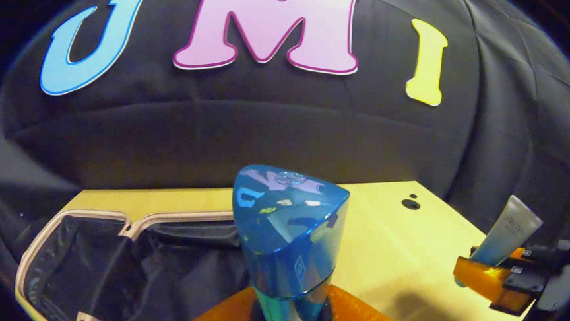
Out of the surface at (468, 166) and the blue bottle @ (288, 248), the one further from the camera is the surface at (468, 166).
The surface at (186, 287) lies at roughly 201 mm from the camera.
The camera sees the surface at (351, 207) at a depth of 451 mm.
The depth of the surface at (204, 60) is 325 mm.
